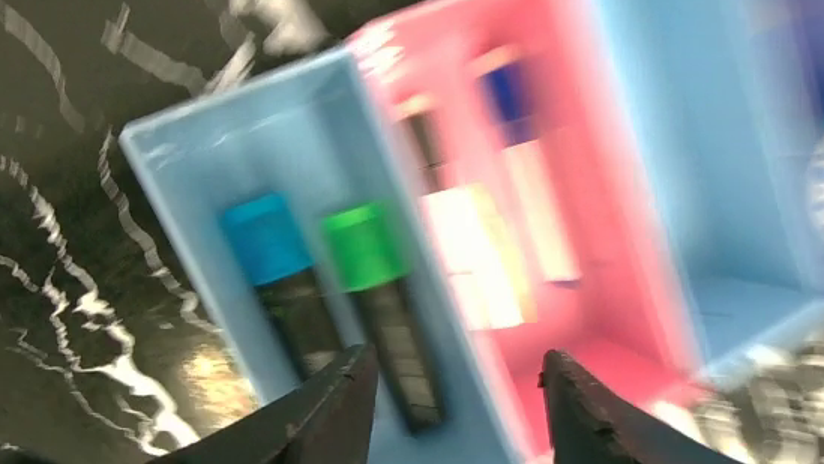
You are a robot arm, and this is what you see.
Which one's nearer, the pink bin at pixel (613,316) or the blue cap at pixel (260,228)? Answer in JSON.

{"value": "blue cap"}

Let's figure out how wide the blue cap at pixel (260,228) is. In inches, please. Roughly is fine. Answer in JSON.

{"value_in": 1}

